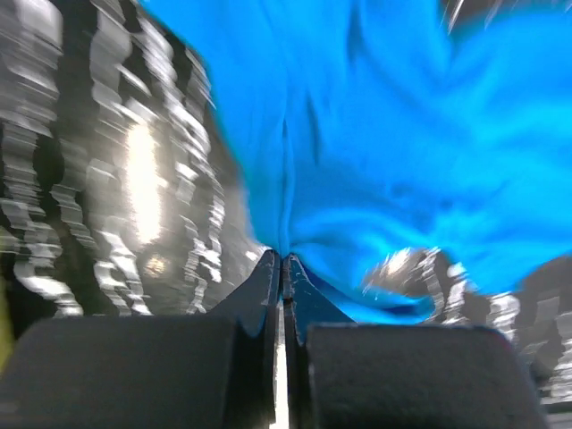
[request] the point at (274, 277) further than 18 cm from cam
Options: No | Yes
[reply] No
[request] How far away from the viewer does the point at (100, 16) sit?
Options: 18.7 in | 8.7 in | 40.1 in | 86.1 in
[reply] 8.7 in
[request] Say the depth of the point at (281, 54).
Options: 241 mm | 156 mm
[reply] 241 mm
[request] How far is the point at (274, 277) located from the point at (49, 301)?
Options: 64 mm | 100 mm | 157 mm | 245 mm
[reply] 245 mm
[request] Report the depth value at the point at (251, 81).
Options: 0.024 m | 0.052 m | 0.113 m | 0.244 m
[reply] 0.244 m
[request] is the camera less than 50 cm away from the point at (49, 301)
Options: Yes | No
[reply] Yes
